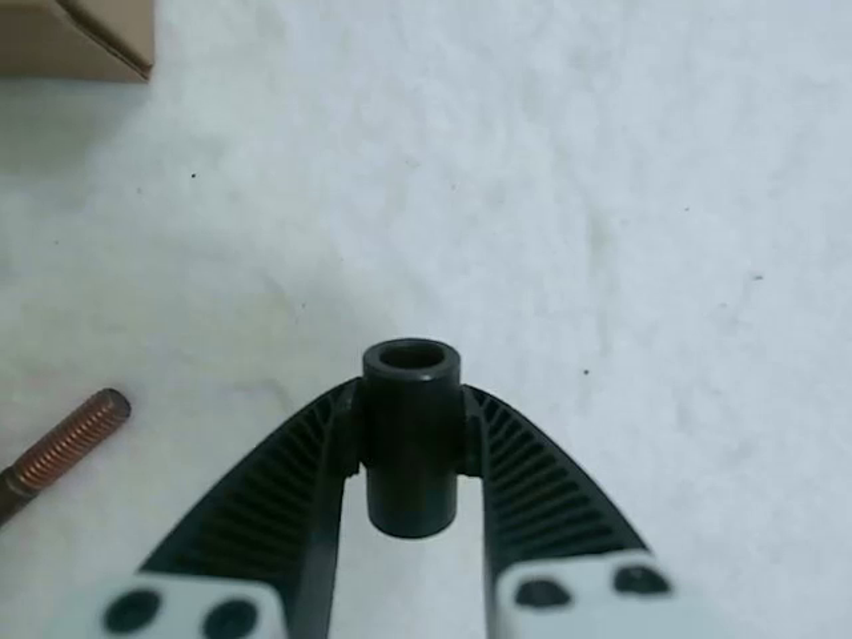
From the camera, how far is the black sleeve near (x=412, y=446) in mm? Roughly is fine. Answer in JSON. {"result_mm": 116}
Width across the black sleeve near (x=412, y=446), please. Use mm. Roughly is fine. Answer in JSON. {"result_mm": 21}
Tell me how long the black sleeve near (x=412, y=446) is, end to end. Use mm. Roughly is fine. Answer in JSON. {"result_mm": 41}
